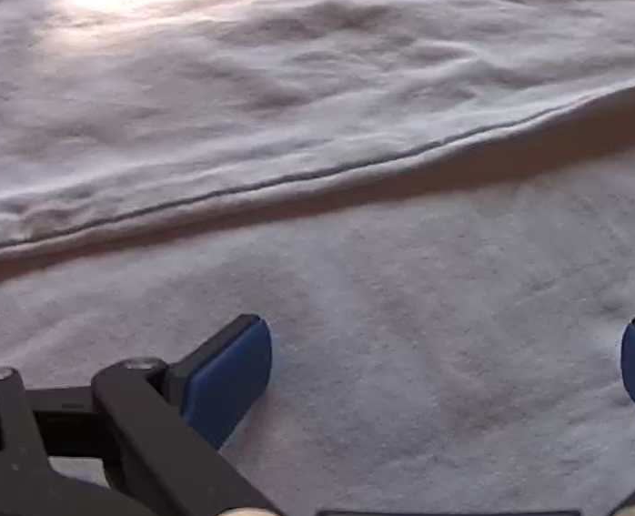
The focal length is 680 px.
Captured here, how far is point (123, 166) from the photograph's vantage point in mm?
188

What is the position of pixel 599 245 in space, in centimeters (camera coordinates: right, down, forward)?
(8.1, -0.3, 18.5)

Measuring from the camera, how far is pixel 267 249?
18.0 centimetres

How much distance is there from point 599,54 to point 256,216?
0.129 meters

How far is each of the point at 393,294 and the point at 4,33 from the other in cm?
15.7

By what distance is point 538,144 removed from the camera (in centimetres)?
19.7

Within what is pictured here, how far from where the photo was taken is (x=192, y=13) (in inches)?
8.45

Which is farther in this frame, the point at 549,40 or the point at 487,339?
the point at 549,40

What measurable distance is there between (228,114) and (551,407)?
12.3 centimetres

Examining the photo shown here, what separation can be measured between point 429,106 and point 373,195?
35 mm

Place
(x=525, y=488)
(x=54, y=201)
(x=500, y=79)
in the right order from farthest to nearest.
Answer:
(x=500, y=79), (x=54, y=201), (x=525, y=488)

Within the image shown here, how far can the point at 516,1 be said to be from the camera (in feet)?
0.722

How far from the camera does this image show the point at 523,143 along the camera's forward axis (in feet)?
0.644

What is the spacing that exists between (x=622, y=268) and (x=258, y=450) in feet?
0.372

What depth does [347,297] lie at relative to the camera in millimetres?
176

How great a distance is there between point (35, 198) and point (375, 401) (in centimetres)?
10.7

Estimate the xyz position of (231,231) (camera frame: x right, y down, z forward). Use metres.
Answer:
(-0.023, -0.007, 0.182)

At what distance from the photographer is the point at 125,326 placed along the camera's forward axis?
17.1 cm

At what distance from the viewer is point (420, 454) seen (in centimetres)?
16.2

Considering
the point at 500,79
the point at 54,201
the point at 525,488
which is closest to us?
the point at 525,488

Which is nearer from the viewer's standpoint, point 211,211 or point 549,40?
point 211,211

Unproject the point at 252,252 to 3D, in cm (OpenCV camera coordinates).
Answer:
(-1.7, -0.1, 18.0)

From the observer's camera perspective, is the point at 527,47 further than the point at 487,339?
Yes
